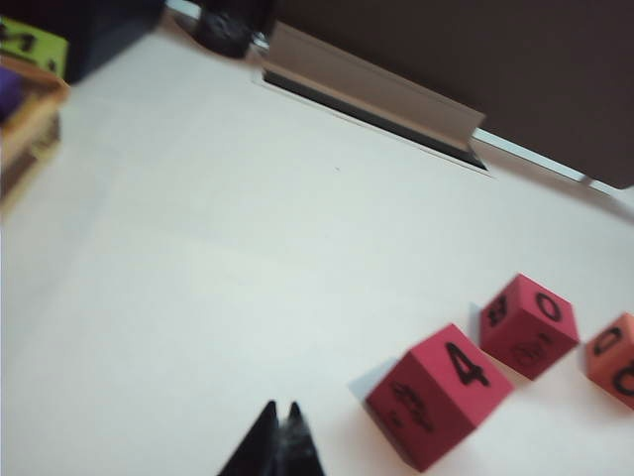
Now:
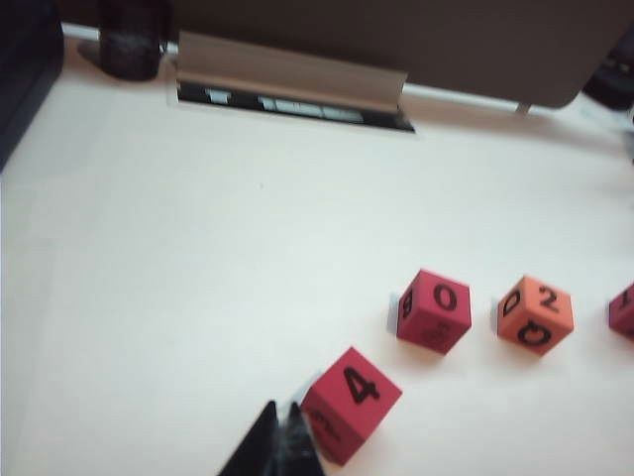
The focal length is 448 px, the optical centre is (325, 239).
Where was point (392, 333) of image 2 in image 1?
[475, 342]
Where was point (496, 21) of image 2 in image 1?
[582, 82]
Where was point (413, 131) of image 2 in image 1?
[485, 169]
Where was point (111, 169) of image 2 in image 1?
[192, 113]
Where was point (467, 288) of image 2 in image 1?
[569, 305]
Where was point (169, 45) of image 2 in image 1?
[259, 38]
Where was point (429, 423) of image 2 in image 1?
[522, 449]
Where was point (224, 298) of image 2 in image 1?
[295, 256]
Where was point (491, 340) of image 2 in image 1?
[581, 380]
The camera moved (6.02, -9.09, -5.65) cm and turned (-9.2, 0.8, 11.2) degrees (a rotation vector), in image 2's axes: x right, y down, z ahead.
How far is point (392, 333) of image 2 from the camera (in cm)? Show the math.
Same point in image 1: (475, 342)
Lens distortion: small
Corrected for the turn = (475, 342) rotated by (9.2, -0.8, -11.2) degrees = (475, 239)
Disparity in y = 239 − 333 = -94 px
Pixels from centre = 239 − 239 = 0 px
Depth = (focal length × move down − pixels from centre × move ahead) ÷ disparity = (448 × (-9.09) − 0 × (-5.65)) ÷ (-94) = (-4072.32 − 0) ÷ (-94) = -4072.32 ÷ (-94) = 43.3 cm
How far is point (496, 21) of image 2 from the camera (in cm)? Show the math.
Same point in image 1: (582, 82)
Lens distortion: small
Corrected for the turn = (582, 82) rotated by (9.2, -0.8, -11.2) degrees = (549, -54)
Disparity in y = -54 − 21 = -75 px
Pixels from centre = -54 − 239 = -293 px
Depth = (focal length × move down − pixels from centre × move ahead) ÷ disparity = (448 × (-9.09) − (-293) × (-5.65)) ÷ (-75) = (-4072.32 − 1655.45) ÷ (-75) = -5727.77 ÷ (-75) = 76.4 cm
